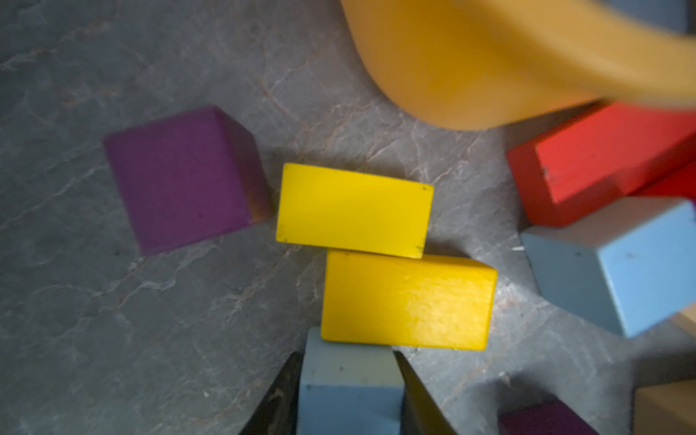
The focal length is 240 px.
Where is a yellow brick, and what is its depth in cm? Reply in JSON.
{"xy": [409, 299], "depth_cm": 8.3}
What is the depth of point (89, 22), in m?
0.081
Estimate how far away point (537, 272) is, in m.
0.097
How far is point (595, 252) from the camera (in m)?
0.070
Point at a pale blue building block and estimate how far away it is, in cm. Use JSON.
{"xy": [348, 380], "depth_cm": 7.0}
